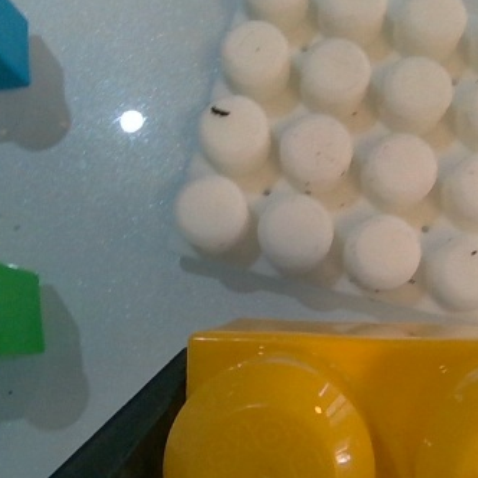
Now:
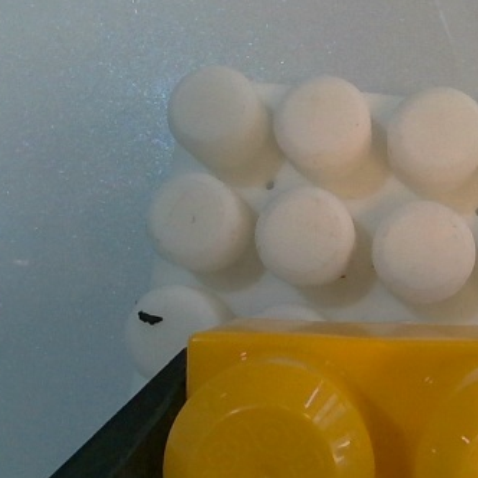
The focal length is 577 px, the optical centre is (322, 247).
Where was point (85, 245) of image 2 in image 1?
[149, 85]
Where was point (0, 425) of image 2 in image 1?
[65, 213]
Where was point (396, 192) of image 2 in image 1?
[397, 61]
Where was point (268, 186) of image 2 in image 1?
[306, 45]
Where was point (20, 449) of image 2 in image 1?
[81, 232]
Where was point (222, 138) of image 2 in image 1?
[280, 2]
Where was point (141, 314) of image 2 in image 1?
[212, 110]
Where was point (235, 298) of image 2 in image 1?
[276, 118]
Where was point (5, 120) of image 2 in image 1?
out of view
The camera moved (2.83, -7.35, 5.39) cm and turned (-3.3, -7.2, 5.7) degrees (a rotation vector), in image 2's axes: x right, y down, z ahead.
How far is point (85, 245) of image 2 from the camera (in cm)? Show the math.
In image 1: (149, 85)
Lens distortion: small
With the camera's turn undone = (149, 85) rotated by (3.3, 7.2, -5.7) degrees = (207, 68)
Shift in y = 68 - 245 = -177 px
Pixels from centre = 68 - 247 = -179 px
Depth = (focal length * move down - pixels from centre * move ahead) / shift = (577 * (-7.35) - (-179) * 5.39) / (-177) = (-4240.95 - (-964.81)) / (-177) = -3276.14 / (-177) = 18.5 cm
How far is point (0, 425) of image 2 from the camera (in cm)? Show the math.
In image 1: (65, 213)
Lens distortion: small
With the camera's turn undone = (65, 213) rotated by (3.3, 7.2, -5.7) degrees = (143, 203)
Shift in y = 203 - 425 = -222 px
Pixels from centre = 203 - 247 = -44 px
Depth = (focal length * move down - pixels from centre * move ahead) / shift = (577 * (-7.35) - (-44) * 5.39) / (-222) = (-4240.95 - (-237.16)) / (-222) = -4003.79 / (-222) = 18.0 cm
